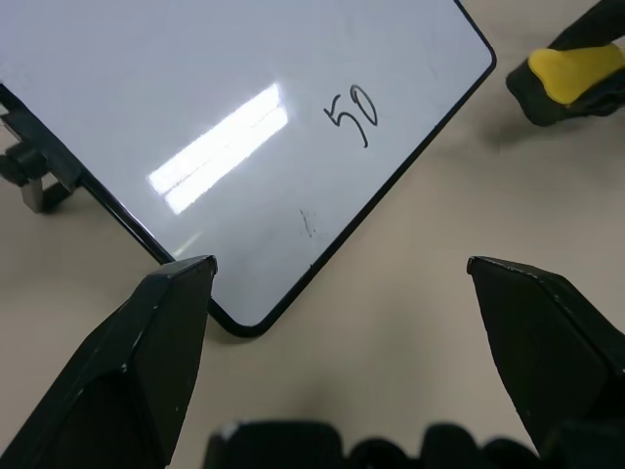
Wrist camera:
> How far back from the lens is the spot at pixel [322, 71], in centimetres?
The estimated depth of the spot at pixel [322, 71] from the camera is 20.7 cm.
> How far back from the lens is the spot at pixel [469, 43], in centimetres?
The estimated depth of the spot at pixel [469, 43] from the camera is 27.2 cm.
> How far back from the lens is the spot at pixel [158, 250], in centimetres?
The estimated depth of the spot at pixel [158, 250] from the camera is 15.3 cm.
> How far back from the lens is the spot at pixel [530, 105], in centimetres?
The estimated depth of the spot at pixel [530, 105] from the camera is 19.5 cm.
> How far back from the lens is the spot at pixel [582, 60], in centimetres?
The estimated depth of the spot at pixel [582, 60] from the camera is 19.2 cm.
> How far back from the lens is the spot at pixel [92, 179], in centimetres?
The estimated depth of the spot at pixel [92, 179] from the camera is 14.7 cm.
